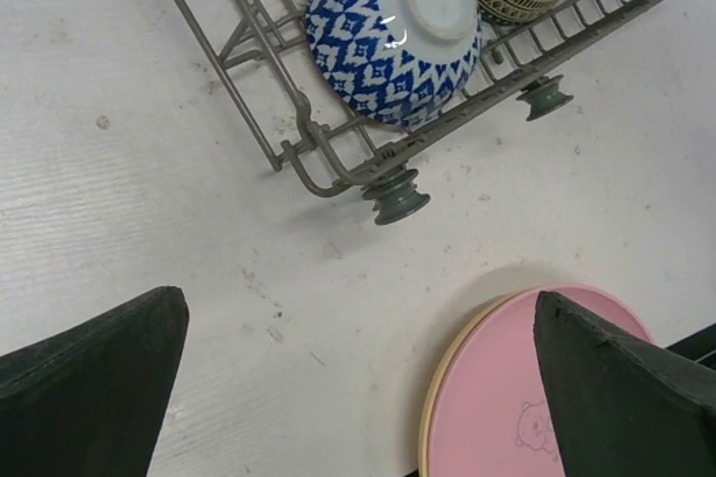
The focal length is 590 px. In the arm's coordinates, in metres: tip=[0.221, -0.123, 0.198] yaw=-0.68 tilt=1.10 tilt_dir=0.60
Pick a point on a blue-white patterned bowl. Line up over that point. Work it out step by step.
Blue-white patterned bowl: at (392, 4)
Where the gripper would land: (196, 306)
Error right in the picture ≈ 0.084 m
Error up in the picture ≈ 0.165 m
Picture right, in the arm's axes = (cos(yaw), sin(yaw)) = (cos(-0.68), sin(-0.68)) = (0.778, -0.629)
Picture up, in the arm's axes = (-sin(yaw), cos(yaw)) = (0.629, 0.778)
Move = error right × picture right + error up × picture up = 0.084 × (0.778, -0.629) + 0.165 × (0.629, 0.778) = (0.169, 0.076) m
Target = tip + move = (0.221, -0.123) + (0.169, 0.076) = (0.390, -0.047) m
Distance to move = √(0.169² + 0.076²) = 0.185 m
Lined up to begin with (within 0.02 m)? 0.185 ≥ 0.02, so no
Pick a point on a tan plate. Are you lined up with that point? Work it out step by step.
Tan plate: at (488, 308)
Where the gripper would land: (196, 306)
Error right in the picture ≈ 0.173 m
Error up in the picture ≈ 0.001 m
Picture right, in the arm's axes = (cos(yaw), sin(yaw)) = (cos(-0.68), sin(-0.68)) = (0.778, -0.629)
Picture up, in the arm's axes = (-sin(yaw), cos(yaw)) = (0.629, 0.778)
Move = error right × picture right + error up × picture up = 0.173 × (0.778, -0.629) + 0.001 × (0.629, 0.778) = (0.135, -0.108) m
Target = tip + move = (0.221, -0.123) + (0.135, -0.108) = (0.356, -0.231) m
Distance to move = √(0.135² + (-0.108)²) = 0.173 m
Lined up (within 0.02 m)? 0.173 ≥ 0.02, so no
